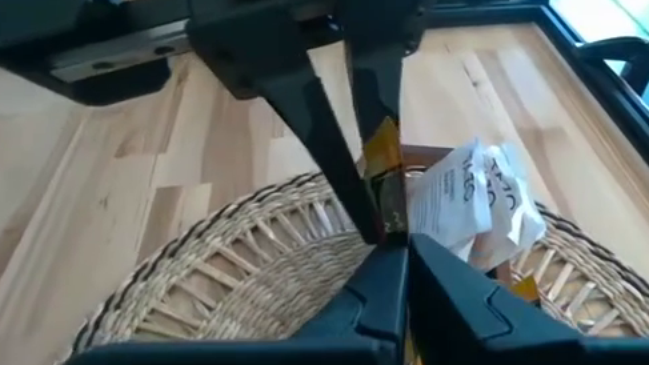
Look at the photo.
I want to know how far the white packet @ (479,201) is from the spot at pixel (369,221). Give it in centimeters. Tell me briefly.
9.0cm
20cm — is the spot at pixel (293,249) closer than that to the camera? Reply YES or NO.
NO
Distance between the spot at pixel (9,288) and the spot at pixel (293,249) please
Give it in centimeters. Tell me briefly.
Estimated: 18.8cm.
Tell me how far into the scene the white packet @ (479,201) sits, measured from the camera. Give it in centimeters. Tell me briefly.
It's roughly 20.5cm from the lens.
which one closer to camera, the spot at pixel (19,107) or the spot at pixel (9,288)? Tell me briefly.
Going with the spot at pixel (9,288).
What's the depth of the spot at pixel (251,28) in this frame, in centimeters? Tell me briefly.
12.9cm from the camera.
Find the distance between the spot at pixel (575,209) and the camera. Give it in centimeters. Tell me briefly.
Estimated at 30.9cm.
